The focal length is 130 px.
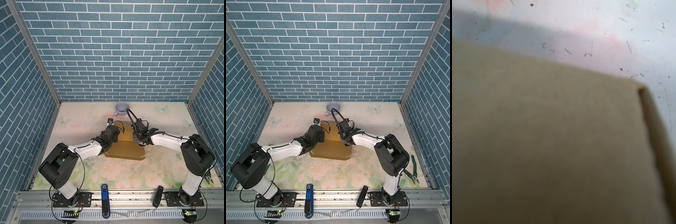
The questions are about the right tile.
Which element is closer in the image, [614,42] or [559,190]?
[559,190]

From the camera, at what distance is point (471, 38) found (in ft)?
0.535

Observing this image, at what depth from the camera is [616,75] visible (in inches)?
6.14

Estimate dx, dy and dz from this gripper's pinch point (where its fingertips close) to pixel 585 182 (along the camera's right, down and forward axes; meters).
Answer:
(0.015, 0.002, 0.011)

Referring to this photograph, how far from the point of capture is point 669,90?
15.3 centimetres

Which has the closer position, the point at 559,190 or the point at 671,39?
the point at 559,190

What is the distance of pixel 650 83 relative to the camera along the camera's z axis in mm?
155

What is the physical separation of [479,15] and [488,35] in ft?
0.094

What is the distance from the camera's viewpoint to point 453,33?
16.4cm

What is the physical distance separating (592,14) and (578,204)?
8.05 inches

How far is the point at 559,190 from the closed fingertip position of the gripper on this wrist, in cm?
1.0

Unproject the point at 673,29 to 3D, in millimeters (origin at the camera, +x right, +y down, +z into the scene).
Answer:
(148, -104, 168)

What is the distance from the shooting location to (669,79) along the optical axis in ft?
0.511

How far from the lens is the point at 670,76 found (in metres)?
0.156

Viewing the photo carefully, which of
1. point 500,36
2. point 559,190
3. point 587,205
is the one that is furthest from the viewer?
point 500,36

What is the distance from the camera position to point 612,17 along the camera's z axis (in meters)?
0.170

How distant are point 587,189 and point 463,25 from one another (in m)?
0.224

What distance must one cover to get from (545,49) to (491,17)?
78 mm

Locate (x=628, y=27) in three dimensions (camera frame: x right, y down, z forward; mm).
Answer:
(86, -104, 168)

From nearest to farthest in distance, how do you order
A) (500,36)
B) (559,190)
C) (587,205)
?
(587,205)
(559,190)
(500,36)

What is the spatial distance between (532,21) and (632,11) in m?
0.134

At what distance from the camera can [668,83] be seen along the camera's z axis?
0.155 meters

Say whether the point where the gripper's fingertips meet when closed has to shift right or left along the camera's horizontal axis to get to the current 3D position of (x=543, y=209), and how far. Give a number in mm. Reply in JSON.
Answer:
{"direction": "left", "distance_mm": 19}

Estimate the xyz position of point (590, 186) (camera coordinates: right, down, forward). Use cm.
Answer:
(2.2, 5.9, 10.2)

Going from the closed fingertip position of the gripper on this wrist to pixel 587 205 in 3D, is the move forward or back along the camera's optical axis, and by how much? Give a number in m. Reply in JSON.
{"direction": "back", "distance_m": 0.024}

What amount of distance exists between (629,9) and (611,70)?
87 millimetres

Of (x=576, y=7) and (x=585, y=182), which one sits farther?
(x=576, y=7)
